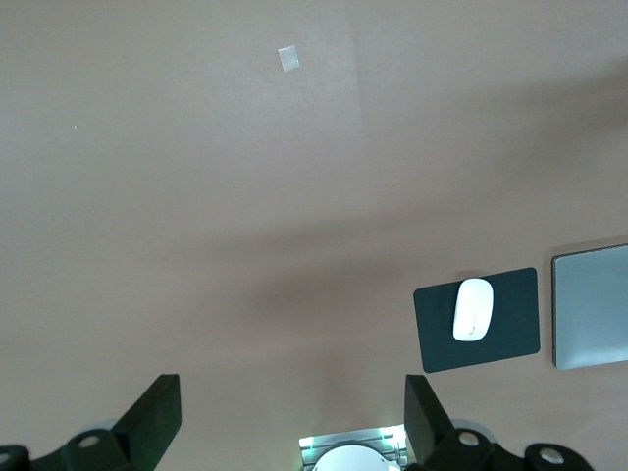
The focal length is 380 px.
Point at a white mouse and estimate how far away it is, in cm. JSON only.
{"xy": [474, 304], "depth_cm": 61.6}
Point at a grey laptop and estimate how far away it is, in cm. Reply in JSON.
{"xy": [590, 279], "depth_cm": 61.9}
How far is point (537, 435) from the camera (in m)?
0.707
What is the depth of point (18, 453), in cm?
9.8
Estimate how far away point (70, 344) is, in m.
0.643
